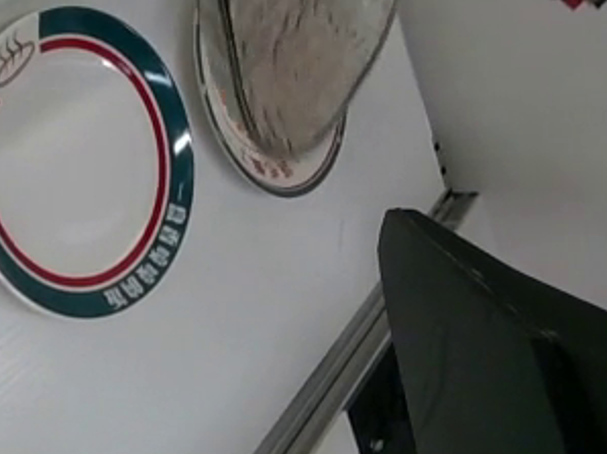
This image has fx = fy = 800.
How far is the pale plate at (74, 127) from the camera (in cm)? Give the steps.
True span ≈ 17.4 cm
Edge pixels: (75, 9), (75, 316)
Apparent span = 316 - 9 = 307 px
Distance from the camera = focal length * true span / apparent span = 800 * 17.4 / 307 = 45.3 cm
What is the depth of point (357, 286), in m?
0.70
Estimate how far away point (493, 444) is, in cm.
9.5
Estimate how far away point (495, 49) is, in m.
0.86
